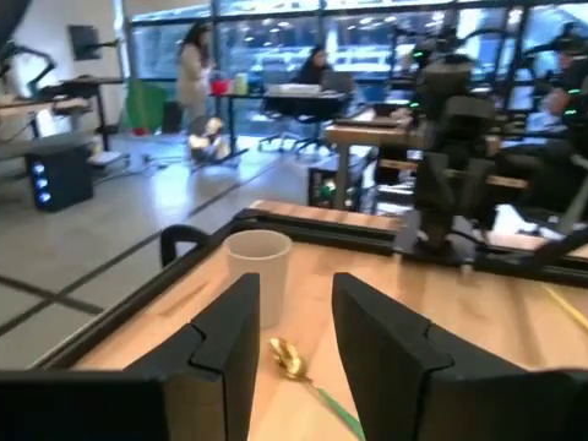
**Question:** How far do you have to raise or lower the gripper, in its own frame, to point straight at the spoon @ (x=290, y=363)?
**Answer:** Down by 24.4 cm.

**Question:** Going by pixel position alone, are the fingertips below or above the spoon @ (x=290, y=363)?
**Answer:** Above.

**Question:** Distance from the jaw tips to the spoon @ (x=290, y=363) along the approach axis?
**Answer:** 27.0 cm.

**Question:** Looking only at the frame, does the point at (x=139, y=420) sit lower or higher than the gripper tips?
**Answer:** Lower.

